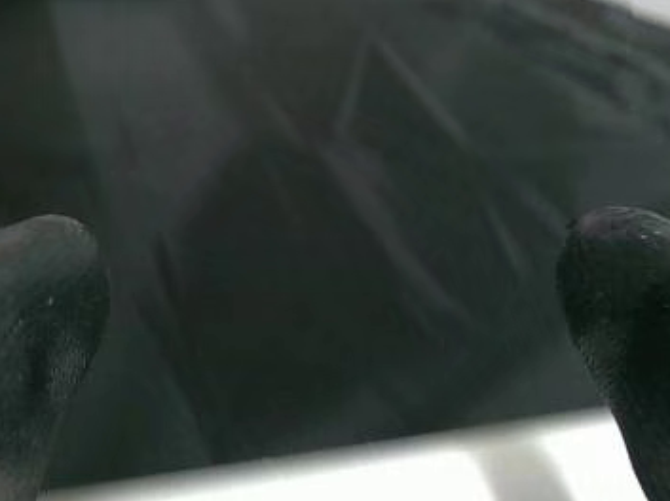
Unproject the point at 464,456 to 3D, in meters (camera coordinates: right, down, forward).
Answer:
(0.022, 0.035, 0.136)

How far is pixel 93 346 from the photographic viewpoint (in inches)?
3.70

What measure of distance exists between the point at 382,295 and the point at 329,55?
0.220 meters

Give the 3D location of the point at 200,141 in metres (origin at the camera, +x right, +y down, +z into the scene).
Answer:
(-0.054, -0.044, 0.303)

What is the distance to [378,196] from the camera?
0.285 metres

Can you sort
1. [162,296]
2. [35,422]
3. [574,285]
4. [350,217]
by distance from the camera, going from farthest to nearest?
[350,217] → [162,296] → [574,285] → [35,422]

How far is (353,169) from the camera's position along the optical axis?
301mm

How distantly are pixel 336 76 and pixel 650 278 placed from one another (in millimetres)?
321

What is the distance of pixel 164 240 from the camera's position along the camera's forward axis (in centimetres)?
23.8

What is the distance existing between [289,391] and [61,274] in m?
0.114

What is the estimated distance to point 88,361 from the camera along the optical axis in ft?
0.304

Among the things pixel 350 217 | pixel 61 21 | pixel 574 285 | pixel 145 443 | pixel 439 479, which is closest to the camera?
pixel 574 285

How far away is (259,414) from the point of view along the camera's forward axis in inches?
7.14

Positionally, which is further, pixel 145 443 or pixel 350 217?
pixel 350 217

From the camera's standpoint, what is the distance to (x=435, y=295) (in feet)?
0.772

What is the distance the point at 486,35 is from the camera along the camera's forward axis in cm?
49.2

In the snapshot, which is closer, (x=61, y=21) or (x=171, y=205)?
(x=171, y=205)

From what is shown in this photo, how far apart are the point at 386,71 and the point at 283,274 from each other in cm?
21.0

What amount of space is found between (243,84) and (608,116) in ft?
0.598

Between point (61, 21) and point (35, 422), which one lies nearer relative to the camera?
point (35, 422)

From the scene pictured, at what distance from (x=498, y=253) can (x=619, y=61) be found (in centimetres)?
27.4

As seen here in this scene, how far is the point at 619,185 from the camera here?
1.065 ft

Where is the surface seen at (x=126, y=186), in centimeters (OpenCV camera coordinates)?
(-7.3, -2.2, 26.3)
